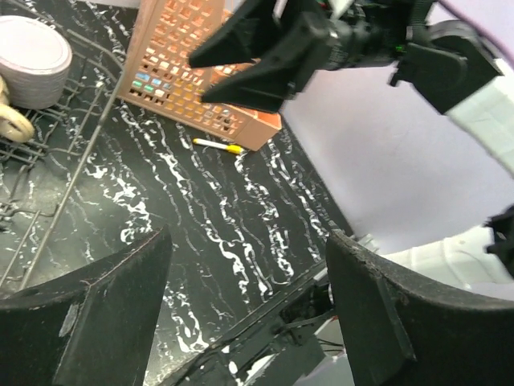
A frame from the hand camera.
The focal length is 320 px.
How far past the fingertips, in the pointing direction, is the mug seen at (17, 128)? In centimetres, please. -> Roughly 23.8cm ahead of the tips.
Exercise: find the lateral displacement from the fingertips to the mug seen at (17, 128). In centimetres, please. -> Best guess: 30.0cm to the left.
